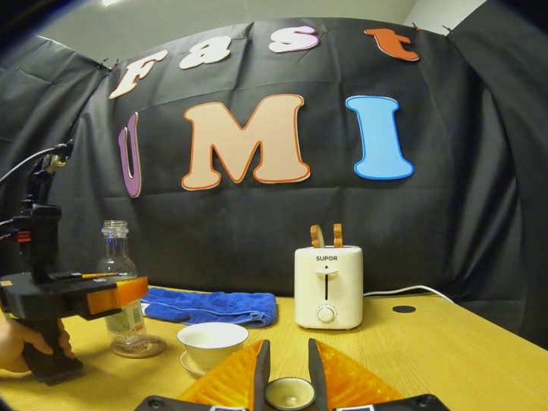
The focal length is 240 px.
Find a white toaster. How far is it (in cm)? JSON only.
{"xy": [330, 283], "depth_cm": 40.3}
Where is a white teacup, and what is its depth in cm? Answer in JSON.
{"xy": [212, 340], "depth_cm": 26.2}
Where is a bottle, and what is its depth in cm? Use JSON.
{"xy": [125, 323], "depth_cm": 25.8}
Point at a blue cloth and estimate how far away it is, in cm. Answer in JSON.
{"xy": [246, 308], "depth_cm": 47.1}
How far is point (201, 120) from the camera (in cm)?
62.3
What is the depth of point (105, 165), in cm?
72.3
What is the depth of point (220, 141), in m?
0.623
